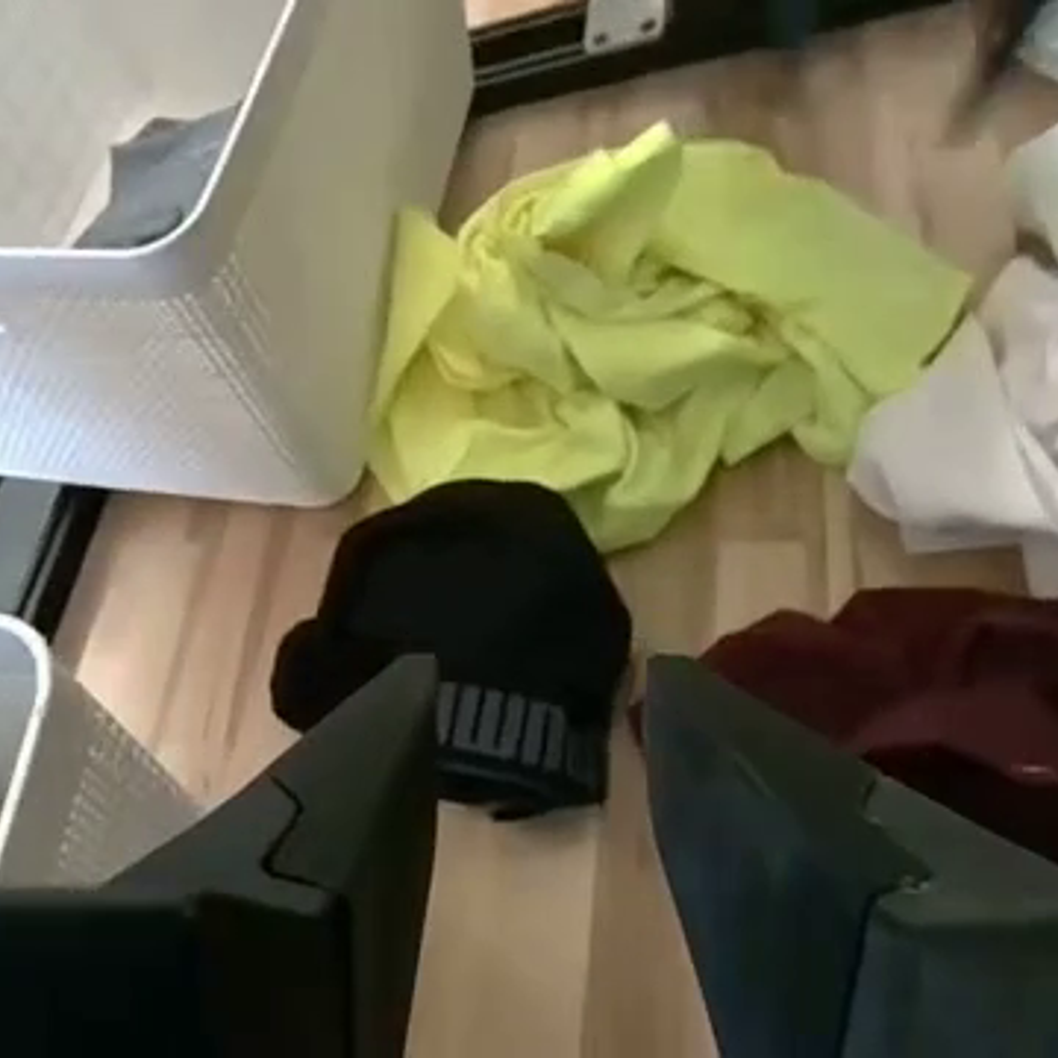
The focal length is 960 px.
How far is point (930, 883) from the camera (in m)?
0.059
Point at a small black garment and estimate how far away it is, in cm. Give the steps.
Pixel: (471, 606)
Edge pixels: (330, 566), (612, 698)
Apparent size = sqrt((612 - 330)^2 + (698 - 566)^2) = 311 px
True size ≈ 12.8 cm
Depth = focal length * true size / apparent size = 960 * 12.8 / 311 = 39.5 cm
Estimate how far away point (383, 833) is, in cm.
6.7
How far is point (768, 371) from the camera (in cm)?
40.1
